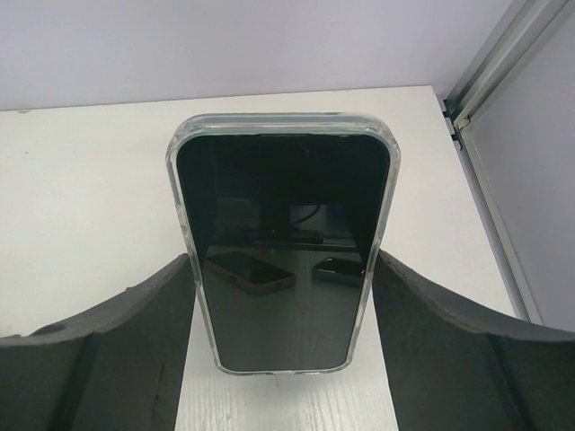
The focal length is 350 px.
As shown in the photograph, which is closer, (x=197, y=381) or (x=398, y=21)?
(x=197, y=381)

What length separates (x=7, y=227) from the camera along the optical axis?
0.913 ft

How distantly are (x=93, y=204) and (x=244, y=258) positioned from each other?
214 mm

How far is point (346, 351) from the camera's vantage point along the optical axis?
0.576 ft

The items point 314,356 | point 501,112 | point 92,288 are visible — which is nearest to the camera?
point 314,356

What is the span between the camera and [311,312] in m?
0.156

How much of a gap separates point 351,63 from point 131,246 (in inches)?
10.00

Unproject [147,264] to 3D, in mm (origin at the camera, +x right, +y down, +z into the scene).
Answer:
(-110, 35, 274)

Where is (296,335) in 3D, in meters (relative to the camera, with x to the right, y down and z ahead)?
(0.004, 0.055, 0.166)

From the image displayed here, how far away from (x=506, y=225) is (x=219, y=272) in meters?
0.308

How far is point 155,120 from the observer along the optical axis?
326mm

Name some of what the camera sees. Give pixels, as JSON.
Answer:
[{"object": "clear case", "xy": [283, 215]}]

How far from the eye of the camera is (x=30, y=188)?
11.52 inches

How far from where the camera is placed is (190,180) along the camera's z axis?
11.3cm

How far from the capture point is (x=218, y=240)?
0.130m

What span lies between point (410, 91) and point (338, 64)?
8.6 centimetres

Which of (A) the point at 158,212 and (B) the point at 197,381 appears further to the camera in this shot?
(A) the point at 158,212

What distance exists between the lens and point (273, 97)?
34.4cm
